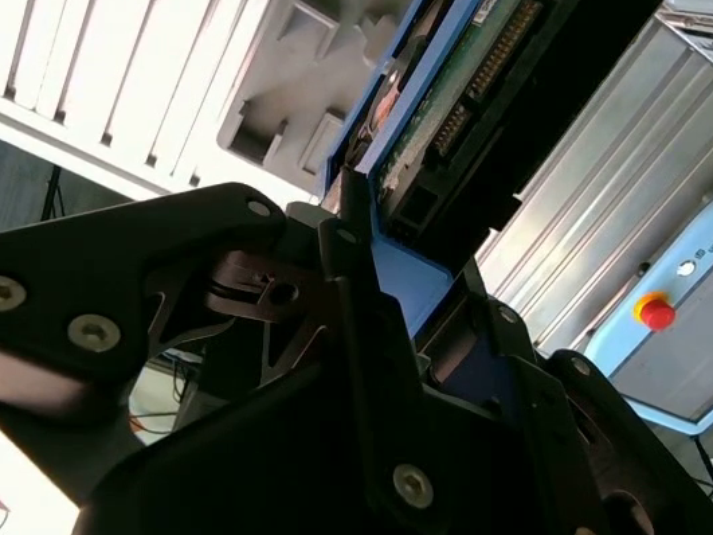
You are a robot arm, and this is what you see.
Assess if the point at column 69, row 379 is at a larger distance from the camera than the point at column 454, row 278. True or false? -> false
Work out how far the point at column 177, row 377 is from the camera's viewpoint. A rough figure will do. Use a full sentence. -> The point at column 177, row 377 appears at a camera distance of 1.38 m.
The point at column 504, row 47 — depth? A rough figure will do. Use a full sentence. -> Seen from the camera, the point at column 504, row 47 lies at a depth of 0.12 m.
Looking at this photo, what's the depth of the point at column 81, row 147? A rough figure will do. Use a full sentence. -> The depth of the point at column 81, row 147 is 0.46 m.
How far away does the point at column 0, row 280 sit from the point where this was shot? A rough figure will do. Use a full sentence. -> The range from the camera to the point at column 0, row 280 is 0.07 m.
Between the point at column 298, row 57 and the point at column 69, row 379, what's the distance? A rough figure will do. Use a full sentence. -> The distance of the point at column 298, row 57 from the point at column 69, row 379 is about 0.40 m.
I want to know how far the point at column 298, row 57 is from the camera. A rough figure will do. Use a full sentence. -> The camera sees the point at column 298, row 57 at a depth of 0.42 m.
